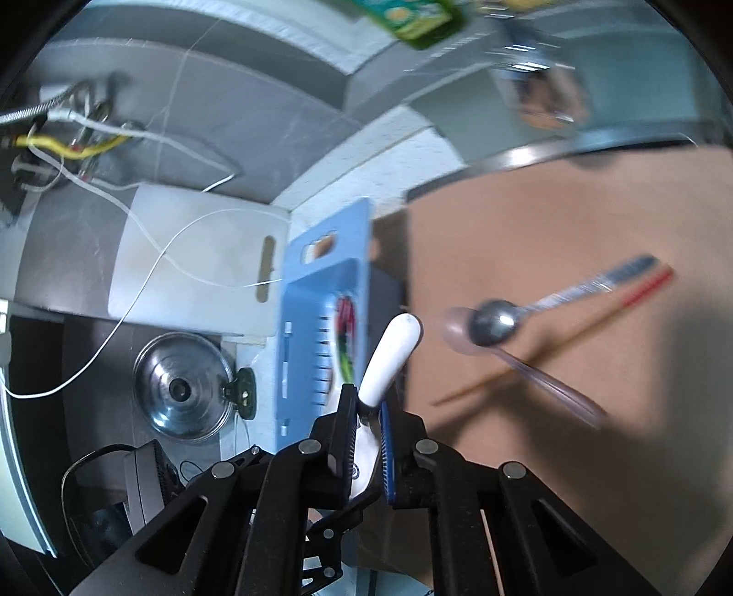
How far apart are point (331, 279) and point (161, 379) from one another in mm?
584

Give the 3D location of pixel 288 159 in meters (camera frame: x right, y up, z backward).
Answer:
(-0.135, 0.271, -0.416)

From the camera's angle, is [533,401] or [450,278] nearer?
[533,401]

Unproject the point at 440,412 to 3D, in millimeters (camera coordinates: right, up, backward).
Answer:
(64, -82, -232)

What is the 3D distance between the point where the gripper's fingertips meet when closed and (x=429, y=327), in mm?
141

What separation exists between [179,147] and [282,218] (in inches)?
10.99

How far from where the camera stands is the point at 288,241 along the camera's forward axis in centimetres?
57.4

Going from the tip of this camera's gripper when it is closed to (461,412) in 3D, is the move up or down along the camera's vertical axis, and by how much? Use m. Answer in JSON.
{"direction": "down", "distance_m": 0.041}

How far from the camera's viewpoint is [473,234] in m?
0.228

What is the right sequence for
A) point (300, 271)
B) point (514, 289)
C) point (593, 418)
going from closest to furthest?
1. point (593, 418)
2. point (514, 289)
3. point (300, 271)

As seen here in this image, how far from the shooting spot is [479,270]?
220mm

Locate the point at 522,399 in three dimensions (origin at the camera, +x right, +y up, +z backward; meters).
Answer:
(0.111, -0.058, -0.177)

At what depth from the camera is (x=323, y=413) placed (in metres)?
0.371

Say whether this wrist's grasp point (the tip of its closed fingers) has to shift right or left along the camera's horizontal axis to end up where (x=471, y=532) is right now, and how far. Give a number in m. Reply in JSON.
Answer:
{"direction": "right", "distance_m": 0.021}

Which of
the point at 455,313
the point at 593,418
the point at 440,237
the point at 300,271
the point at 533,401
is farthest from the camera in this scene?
the point at 300,271

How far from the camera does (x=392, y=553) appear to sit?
23.9cm

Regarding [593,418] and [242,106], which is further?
[242,106]

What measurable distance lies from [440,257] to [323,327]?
21.2cm

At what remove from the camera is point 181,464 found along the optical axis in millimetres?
613

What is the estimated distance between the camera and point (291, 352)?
0.375 metres

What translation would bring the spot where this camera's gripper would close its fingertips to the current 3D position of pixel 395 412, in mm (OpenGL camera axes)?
(9, 1, 28)

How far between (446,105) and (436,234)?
0.419 feet

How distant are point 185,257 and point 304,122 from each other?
1.084 feet

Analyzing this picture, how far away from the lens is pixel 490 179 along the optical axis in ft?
0.709

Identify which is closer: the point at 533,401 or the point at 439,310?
the point at 533,401

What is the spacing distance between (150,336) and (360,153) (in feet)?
2.228

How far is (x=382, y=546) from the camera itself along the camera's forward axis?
25.1 cm
